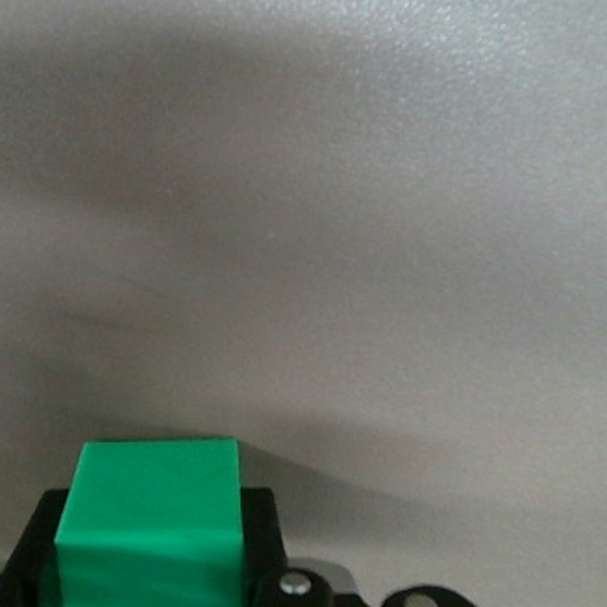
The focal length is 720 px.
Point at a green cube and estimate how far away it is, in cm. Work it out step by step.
Position in the image: (148, 541)
Edge pixels: (58, 565), (243, 560)
Size in pixels = √((243 - 58)² + (565 - 560)²) = 185 px
Real size ≈ 3.4 cm
Distance from the camera = focal length × real size / size in pixels = 720 × 3.4 / 185 = 13.2 cm
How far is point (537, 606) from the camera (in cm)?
17.4
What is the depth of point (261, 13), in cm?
13.8
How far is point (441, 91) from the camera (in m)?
0.140
